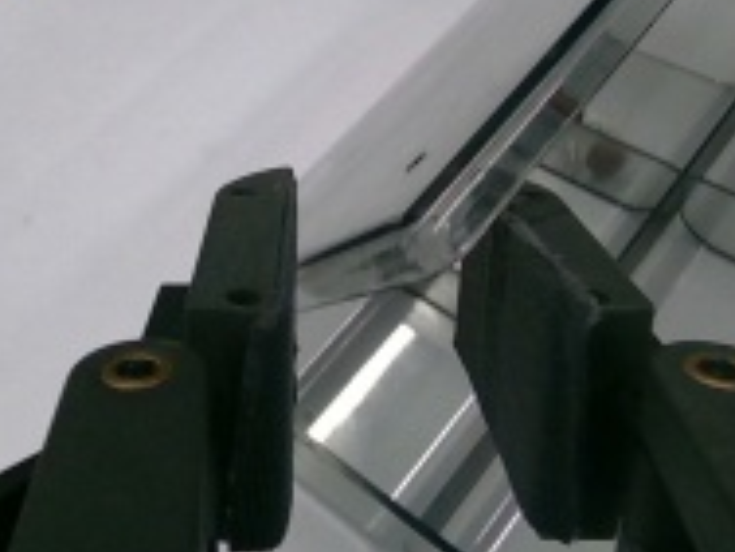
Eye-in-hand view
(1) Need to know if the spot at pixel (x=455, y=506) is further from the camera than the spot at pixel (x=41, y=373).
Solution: No
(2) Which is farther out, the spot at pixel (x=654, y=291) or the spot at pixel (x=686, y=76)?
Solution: The spot at pixel (x=686, y=76)
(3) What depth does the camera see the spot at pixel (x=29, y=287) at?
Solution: 25.8 cm
